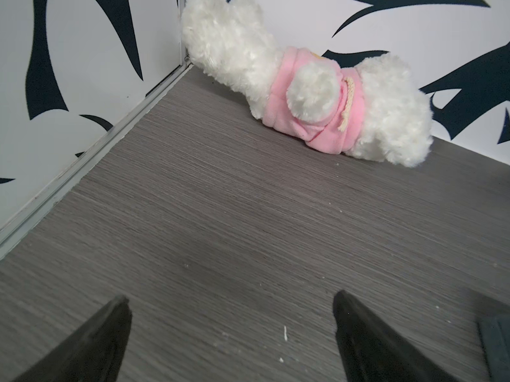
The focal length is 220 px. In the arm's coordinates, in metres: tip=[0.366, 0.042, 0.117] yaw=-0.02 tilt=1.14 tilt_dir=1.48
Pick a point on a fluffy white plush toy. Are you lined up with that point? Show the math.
Fluffy white plush toy: pixel (309, 100)
Where the gripper would land if lowered straight down: (207, 335)
Offset right in the picture ≈ 0.096 m
Offset up in the picture ≈ 0.205 m
Picture right, in the arm's axes = (cos(yaw), sin(yaw)) = (cos(-0.02), sin(-0.02)) = (1.000, -0.020)
Picture up, in the arm's axes = (-sin(yaw), cos(yaw)) = (0.020, 1.000)
Move = offset right × picture right + offset up × picture up = 0.096 × (1.000, -0.020) + 0.205 × (0.020, 1.000) = (0.100, 0.203) m
Goal = tip + move = (0.366, 0.042) + (0.100, 0.203) = (0.466, 0.245) m
Length of the move = √(0.100² + 0.203²) = 0.226 m
Lined up (within 0.02 m)? 0.226 ≥ 0.02, so no
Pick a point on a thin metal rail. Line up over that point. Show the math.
Thin metal rail: pixel (48, 197)
Where the gripper would land if lowered straight down: (207, 335)
Offset right in the picture ≈ -0.193 m
Offset up in the picture ≈ 0.129 m
Picture right, in the arm's axes = (cos(yaw), sin(yaw)) = (cos(-0.02), sin(-0.02)) = (1.000, -0.020)
Picture up, in the arm's axes = (-sin(yaw), cos(yaw)) = (0.020, 1.000)
Move = offset right × picture right + offset up × picture up = -0.193 × (1.000, -0.020) + 0.129 × (0.020, 1.000) = (-0.190, 0.133) m
Goal = tip + move = (0.366, 0.042) + (-0.190, 0.133) = (0.176, 0.175) m
Length of the move = √((-0.190)² + 0.133²) = 0.232 m
Lined up to begin with (within 0.02 m)? 0.232 ≥ 0.02, so no
